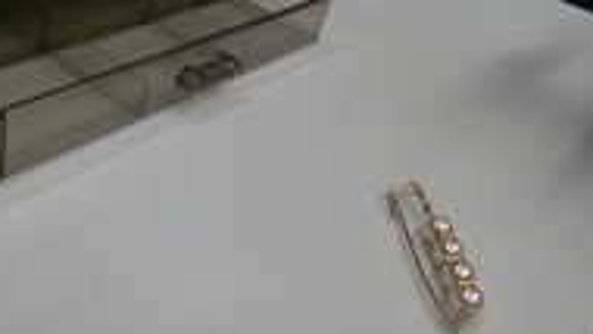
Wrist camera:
deeper object, pixel 379,301 vs pixel 57,73: pixel 57,73
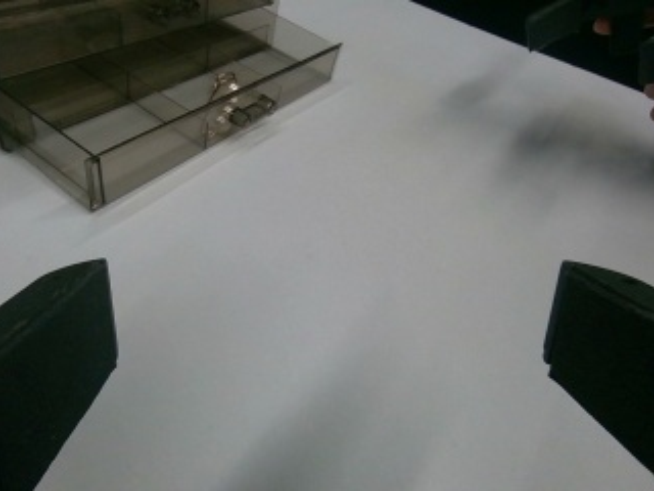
deeper object, pixel 544,285 vs pixel 632,134: pixel 632,134
